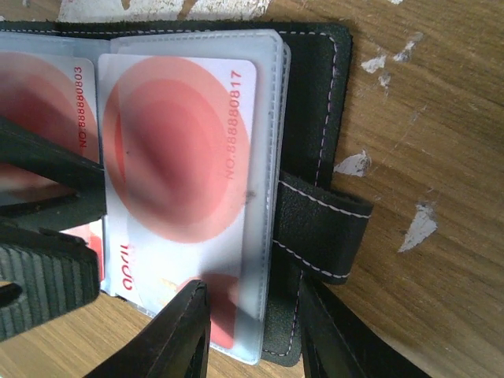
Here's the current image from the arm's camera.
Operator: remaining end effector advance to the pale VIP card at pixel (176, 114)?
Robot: 0.5 in
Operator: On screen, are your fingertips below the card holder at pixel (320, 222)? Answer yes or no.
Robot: Yes
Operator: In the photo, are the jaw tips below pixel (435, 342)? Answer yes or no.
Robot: No
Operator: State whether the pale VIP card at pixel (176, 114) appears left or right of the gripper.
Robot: Left
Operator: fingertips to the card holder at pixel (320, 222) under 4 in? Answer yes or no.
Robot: Yes
